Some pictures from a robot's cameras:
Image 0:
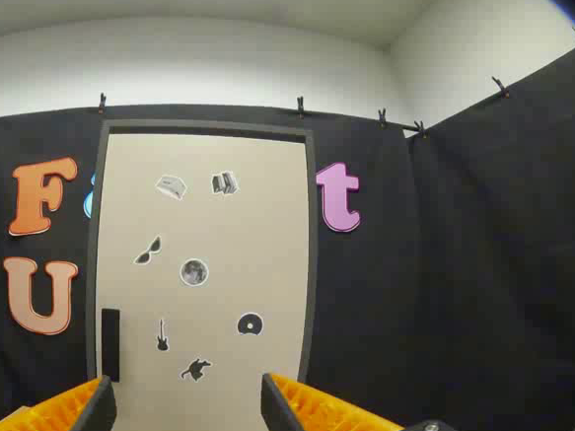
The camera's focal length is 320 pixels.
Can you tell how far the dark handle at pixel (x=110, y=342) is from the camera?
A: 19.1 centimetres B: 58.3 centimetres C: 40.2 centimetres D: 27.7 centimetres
C
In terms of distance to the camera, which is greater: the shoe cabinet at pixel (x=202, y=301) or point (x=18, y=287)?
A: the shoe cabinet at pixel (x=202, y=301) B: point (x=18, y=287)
B
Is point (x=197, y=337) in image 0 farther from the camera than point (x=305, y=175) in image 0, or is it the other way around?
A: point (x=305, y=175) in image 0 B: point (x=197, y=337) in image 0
A
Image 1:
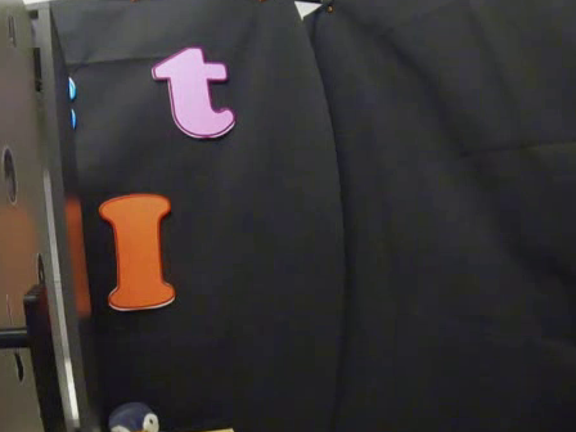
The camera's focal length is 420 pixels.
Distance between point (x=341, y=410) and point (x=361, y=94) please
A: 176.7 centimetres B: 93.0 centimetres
B
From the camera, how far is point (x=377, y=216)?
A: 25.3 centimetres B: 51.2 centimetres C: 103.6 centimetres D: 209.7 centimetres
C
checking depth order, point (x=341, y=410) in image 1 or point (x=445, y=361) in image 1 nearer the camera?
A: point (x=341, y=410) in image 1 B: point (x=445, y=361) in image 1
B
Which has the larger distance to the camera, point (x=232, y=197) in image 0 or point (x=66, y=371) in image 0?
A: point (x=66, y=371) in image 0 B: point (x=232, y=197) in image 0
A
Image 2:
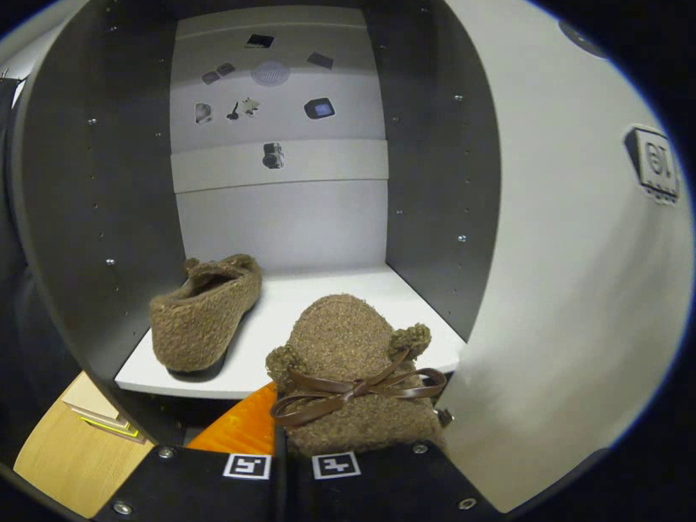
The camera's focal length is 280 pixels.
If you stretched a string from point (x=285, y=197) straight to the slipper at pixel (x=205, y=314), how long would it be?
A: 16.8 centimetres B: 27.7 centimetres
B
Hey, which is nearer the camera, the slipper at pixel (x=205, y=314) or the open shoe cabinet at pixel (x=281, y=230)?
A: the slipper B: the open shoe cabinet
A
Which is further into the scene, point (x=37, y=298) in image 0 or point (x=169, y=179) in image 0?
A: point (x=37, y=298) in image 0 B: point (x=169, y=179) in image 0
A
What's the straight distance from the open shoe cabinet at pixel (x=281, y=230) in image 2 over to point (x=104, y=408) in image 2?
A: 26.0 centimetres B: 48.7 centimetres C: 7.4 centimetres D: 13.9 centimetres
B
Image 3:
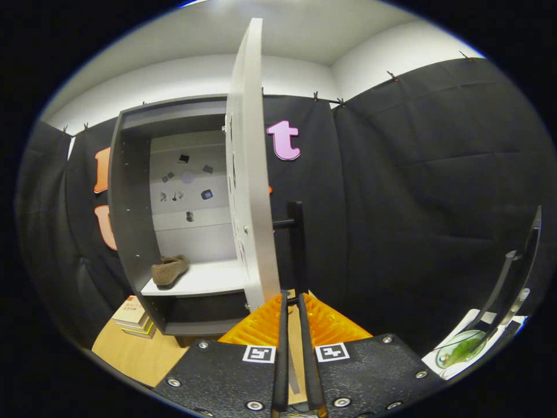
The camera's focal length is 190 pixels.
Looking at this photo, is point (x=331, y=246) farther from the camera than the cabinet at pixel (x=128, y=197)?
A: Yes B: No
A
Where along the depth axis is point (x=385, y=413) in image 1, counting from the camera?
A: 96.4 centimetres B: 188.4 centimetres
A
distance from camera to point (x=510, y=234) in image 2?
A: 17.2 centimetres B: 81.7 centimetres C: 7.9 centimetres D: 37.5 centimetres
A
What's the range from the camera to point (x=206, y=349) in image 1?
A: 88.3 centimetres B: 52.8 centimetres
A
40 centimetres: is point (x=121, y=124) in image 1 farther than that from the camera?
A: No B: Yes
B
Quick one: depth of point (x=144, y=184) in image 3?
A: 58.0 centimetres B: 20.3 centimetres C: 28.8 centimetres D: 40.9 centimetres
A
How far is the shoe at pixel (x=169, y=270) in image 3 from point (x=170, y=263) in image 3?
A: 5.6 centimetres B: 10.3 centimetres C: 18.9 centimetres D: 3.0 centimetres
D
